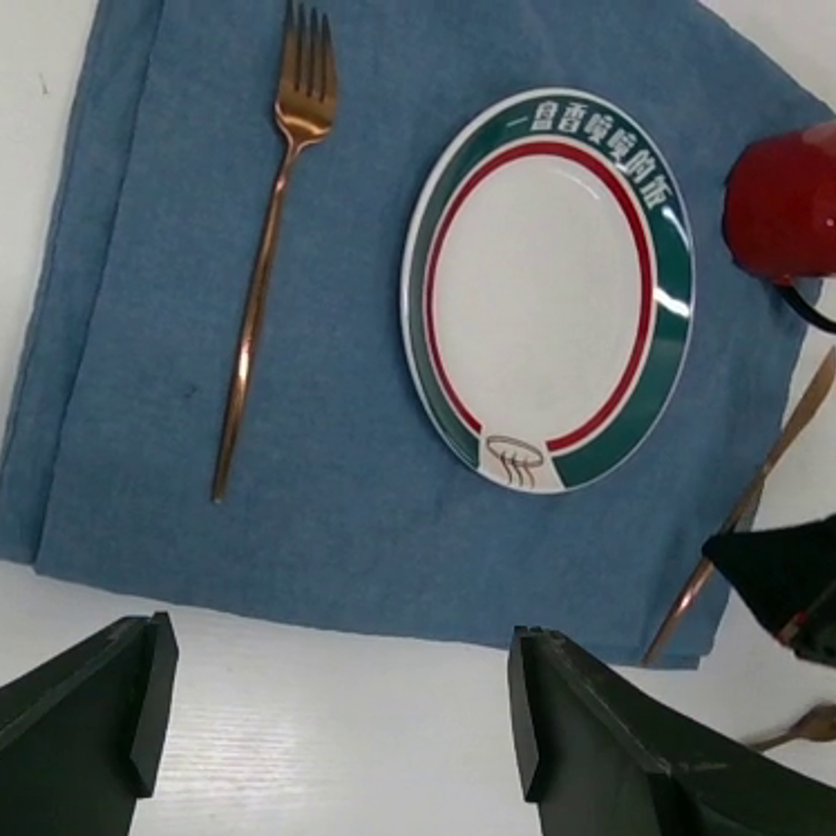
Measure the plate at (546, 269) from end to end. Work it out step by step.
Real span ~ 19.9 cm
Endpoints: (546, 90), (546, 492)
Span in the image = 492 - 90 = 402 px
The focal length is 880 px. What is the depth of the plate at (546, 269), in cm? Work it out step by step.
Distance from the camera = focal length * real span / span in the image = 880 * 19.9 / 402 = 43.6 cm
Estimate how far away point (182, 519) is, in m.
0.383
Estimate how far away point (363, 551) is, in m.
0.432
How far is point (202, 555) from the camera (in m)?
0.391
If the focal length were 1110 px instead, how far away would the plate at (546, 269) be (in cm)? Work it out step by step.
Distance from the camera = focal length * real span / span in the image = 1110 * 19.9 / 402 = 54.9 cm
